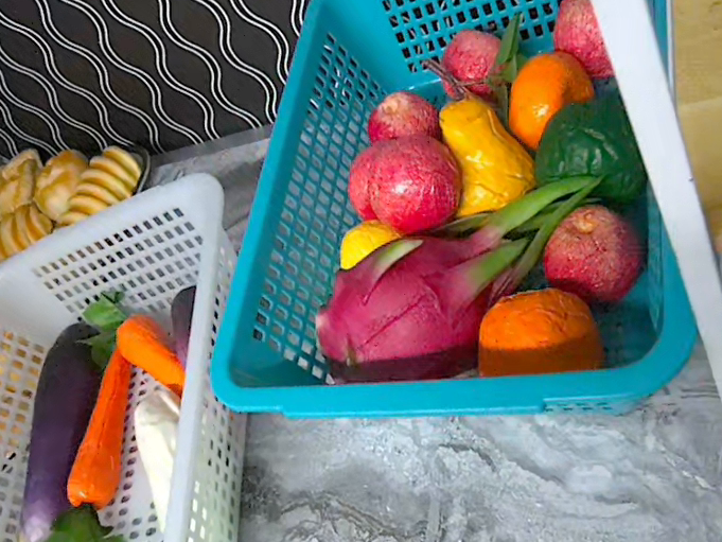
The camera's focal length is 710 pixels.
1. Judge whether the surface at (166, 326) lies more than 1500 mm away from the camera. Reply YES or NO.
NO
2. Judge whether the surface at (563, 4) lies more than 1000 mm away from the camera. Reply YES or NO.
NO
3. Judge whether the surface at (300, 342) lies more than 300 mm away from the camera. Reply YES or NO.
YES
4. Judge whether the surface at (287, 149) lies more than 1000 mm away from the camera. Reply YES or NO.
NO
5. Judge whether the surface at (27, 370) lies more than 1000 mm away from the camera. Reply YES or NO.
NO
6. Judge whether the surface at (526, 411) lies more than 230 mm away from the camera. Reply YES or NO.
YES
